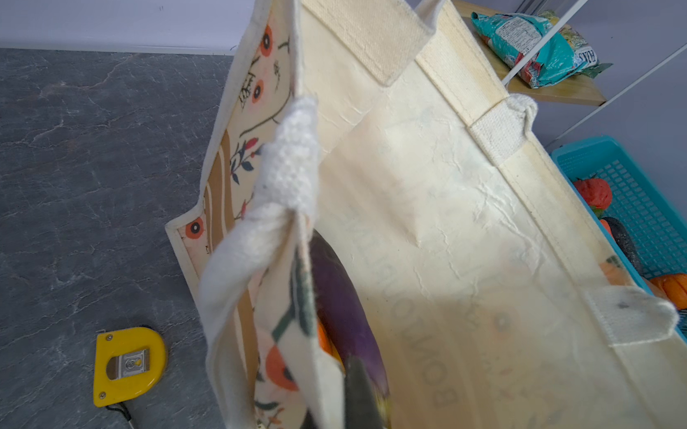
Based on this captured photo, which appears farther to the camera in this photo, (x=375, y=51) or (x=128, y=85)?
(x=128, y=85)

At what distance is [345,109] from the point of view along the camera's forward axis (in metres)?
0.16

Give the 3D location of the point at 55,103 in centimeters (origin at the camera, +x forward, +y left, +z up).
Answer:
(34.7, 36.8, 13.2)

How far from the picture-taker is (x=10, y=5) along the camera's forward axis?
348mm

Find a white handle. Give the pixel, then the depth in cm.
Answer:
(291, 169), 6.9 cm

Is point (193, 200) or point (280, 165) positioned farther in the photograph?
point (193, 200)

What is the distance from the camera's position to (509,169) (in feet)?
0.70

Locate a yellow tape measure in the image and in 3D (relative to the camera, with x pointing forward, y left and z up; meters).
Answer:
(128, 364), at (0.244, 0.195, -0.127)

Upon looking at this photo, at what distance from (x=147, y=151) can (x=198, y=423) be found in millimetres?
306

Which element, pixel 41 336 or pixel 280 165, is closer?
pixel 280 165

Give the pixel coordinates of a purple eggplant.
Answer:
(342, 310)

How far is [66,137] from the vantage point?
1.094 feet

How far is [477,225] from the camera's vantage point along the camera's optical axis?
0.804ft

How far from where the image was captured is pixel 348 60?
13.8cm

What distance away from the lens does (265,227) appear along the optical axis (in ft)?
0.23

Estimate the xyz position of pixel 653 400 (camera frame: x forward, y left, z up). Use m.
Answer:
(0.177, -0.195, -0.110)

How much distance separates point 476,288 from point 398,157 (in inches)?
5.30

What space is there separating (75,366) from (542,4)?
100.9 cm

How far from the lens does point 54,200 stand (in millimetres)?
301

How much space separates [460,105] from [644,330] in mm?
177
